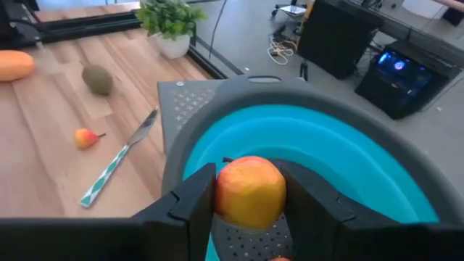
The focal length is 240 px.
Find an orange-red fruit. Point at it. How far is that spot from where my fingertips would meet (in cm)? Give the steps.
Where the fingertips would meet: at (253, 172), depth ≈ 10.9 cm
Orange-red fruit: at (85, 138), depth ≈ 39.4 cm
Forward = object depth − fingertip depth = 39.4 − 10.9 = 28.5 cm
Right of the fingertips ≈ -25.4 cm
Down from the fingertips ≈ -0.8 cm
Total distance = √(forward² + right² + down²) = √(28.5² + (-25.4)² + (-0.8)²) = 38.2 cm
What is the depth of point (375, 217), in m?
0.060
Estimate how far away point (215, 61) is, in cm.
222.5
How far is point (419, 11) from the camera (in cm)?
310.7
